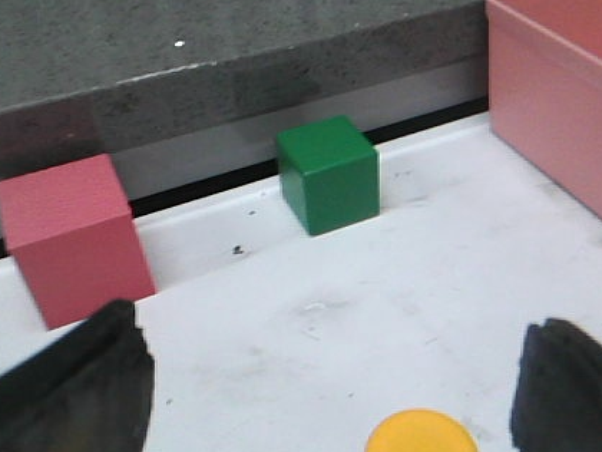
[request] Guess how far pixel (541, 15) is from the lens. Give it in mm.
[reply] 464 mm
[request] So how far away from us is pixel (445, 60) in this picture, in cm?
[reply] 46.9 cm
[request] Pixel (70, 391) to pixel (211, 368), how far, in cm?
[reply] 27.5 cm
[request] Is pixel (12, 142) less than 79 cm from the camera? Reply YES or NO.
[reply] YES
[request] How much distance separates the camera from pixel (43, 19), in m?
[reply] 0.462 m
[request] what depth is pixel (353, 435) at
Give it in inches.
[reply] 12.7 in
